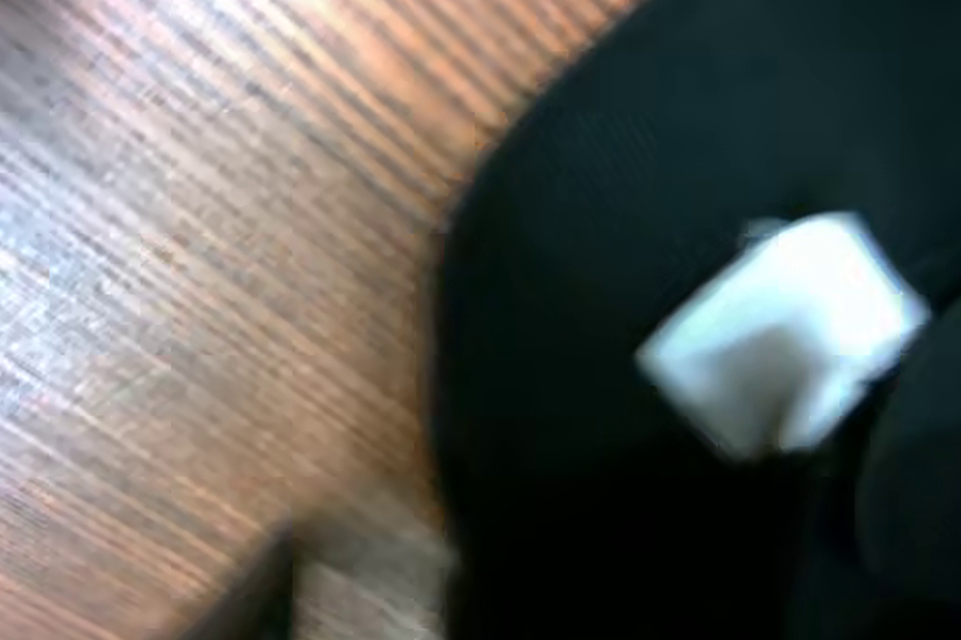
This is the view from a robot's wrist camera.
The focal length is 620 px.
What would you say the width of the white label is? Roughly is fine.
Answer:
0.03 m
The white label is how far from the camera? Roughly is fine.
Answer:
0.09 m
